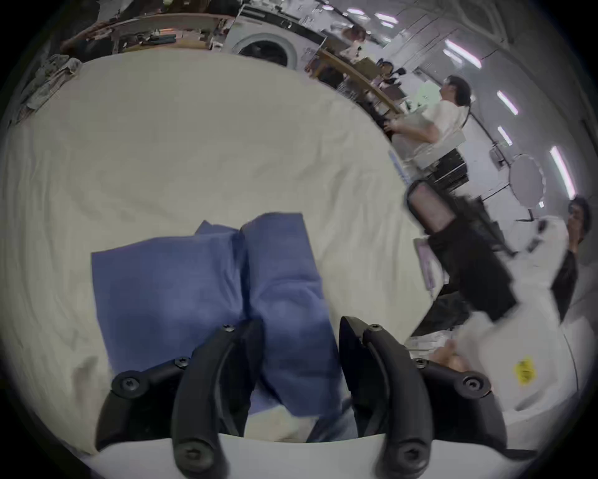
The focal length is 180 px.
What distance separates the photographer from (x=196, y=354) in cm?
5.8

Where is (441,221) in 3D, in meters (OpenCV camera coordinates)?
(0.104, -0.014, 0.103)

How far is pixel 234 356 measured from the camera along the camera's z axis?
67mm

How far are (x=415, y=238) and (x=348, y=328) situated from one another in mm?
514

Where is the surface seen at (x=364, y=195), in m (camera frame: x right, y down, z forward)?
(0.151, -0.103, 0.384)

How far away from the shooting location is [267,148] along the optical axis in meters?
0.27

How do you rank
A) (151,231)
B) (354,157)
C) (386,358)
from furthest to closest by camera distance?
(354,157) → (151,231) → (386,358)

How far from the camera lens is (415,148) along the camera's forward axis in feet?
3.34

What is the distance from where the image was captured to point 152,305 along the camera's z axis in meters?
0.10

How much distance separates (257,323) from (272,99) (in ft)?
1.58

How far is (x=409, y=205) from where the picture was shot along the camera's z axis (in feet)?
0.42

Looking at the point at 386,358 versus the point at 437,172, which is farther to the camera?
the point at 437,172

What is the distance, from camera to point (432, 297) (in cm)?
42.6

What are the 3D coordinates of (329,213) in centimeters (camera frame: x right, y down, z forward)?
(5.0, -4.4, 29.3)

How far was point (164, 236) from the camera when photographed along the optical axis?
0.471ft

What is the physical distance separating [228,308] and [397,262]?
37.1cm

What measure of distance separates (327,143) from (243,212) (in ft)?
0.98

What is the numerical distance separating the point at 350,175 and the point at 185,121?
1.149 feet

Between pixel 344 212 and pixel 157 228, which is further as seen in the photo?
pixel 344 212

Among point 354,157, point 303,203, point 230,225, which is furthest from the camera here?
point 354,157

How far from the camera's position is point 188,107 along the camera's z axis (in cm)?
21.5

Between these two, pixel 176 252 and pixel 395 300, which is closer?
pixel 176 252

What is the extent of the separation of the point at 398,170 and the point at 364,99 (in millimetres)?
1959
